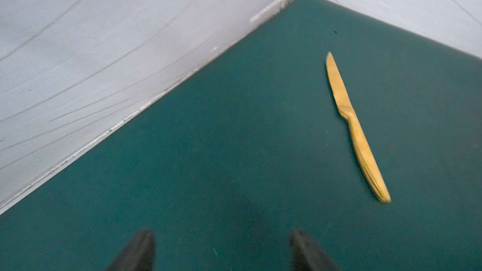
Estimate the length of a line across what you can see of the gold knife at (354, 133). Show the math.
Real size ~ 19.6 cm
Endpoints: (325, 61), (383, 202)
Apparent size = sqrt((383 - 325)**2 + (202 - 61)**2) = 152 px
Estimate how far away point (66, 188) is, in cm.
23.8
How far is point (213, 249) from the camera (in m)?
0.195
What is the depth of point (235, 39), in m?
0.444
